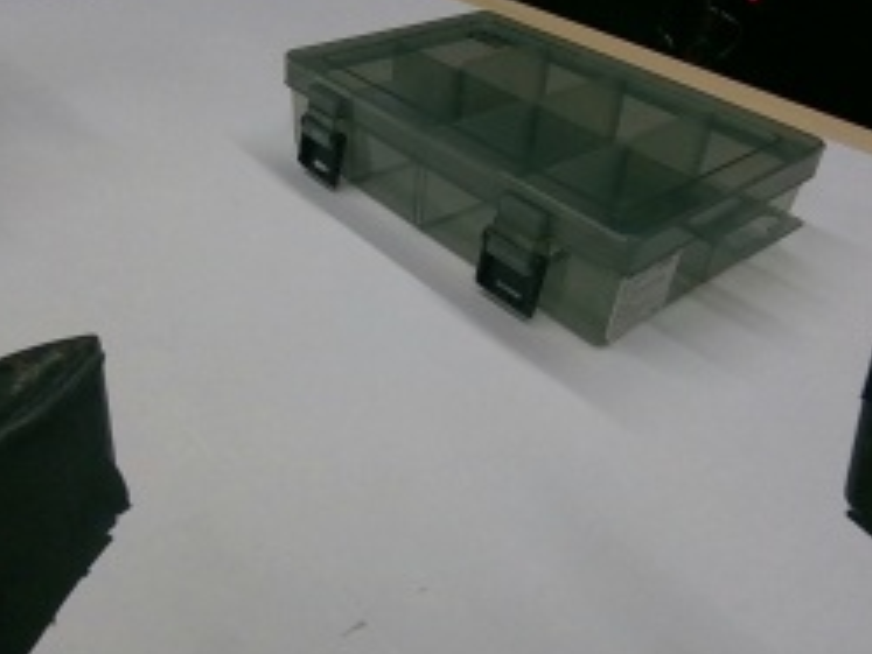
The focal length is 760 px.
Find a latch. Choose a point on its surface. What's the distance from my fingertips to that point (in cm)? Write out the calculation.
Where the fingertips would meet: pixel (475, 361), depth ≈ 11.2 cm
Latch: pixel (516, 239), depth ≈ 26.3 cm
Ahead = object depth − fingertip depth = 26.3 − 11.2 = 15.1 cm
Right of the fingertips ≈ 2.6 cm
Down from the fingertips ≈ -3.3 cm
Total distance = √(ahead² + right² + down²) = √(15.1² + 2.6² + (-3.3)²) = 15.7 cm
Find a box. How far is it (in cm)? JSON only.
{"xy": [502, 162], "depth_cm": 27.2}
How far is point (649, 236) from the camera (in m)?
0.240
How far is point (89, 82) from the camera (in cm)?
42.0
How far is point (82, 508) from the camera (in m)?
0.078
